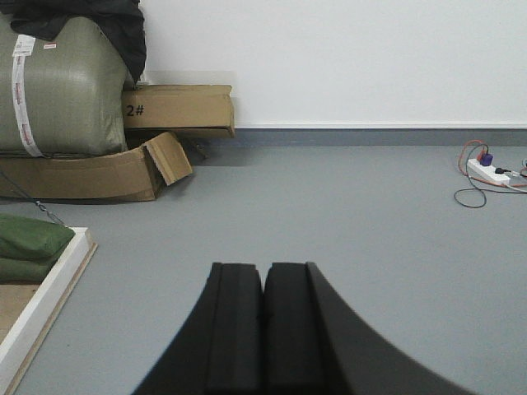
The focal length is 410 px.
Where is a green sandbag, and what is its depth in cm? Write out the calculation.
Location: (31, 243)
Opposite edges: (37, 220), (37, 281)
Apparent size = 281 - 220 = 61 px
Physical size: about 20.4 cm
Depth = focal length * physical size / apparent size = 410 * 20.4 / 61 = 137.1 cm
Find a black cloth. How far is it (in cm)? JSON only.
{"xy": [37, 18], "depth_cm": 166.9}
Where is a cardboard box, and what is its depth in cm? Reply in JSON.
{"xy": [189, 110], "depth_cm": 186.6}
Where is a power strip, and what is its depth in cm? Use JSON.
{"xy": [487, 172], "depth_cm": 192.4}
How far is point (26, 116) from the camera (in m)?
1.568
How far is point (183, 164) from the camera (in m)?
1.899
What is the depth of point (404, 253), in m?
1.492
